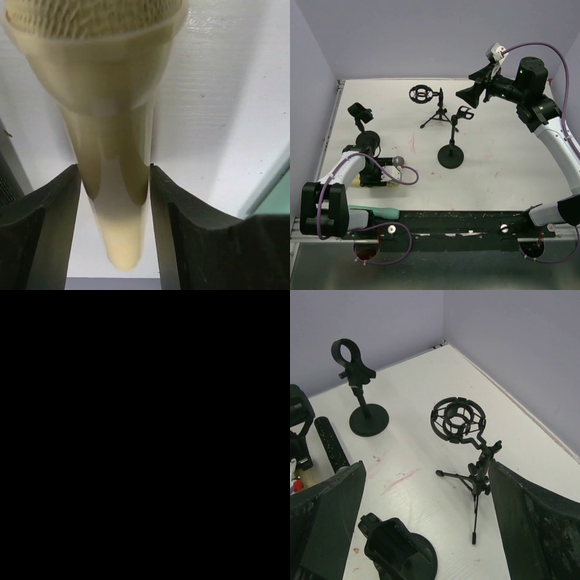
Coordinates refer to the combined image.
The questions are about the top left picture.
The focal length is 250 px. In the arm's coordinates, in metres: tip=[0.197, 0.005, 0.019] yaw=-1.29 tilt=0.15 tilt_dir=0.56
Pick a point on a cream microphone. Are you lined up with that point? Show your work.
Cream microphone: at (105, 110)
Going straight down, the gripper lands at: (115, 171)
Offset right in the image ≈ 0.001 m
Offset up in the image ≈ 0.064 m
Image right, in the arm's axes = (cos(yaw), sin(yaw)) = (cos(-1.29), sin(-1.29)) = (0.277, -0.961)
Image up, in the arm's axes = (-sin(yaw), cos(yaw)) = (0.961, 0.277)
Move = offset right * image right + offset up * image up = 0.001 * (0.277, -0.961) + 0.064 * (0.961, 0.277) = (0.062, 0.017) m
Goal = tip + move = (0.197, 0.005) + (0.062, 0.017) = (0.259, 0.022) m
Length of the move = sqrt(0.062^2 + 0.017^2) = 0.064 m
Lined up (within 0.02 m)? 0.064 >= 0.02, so no
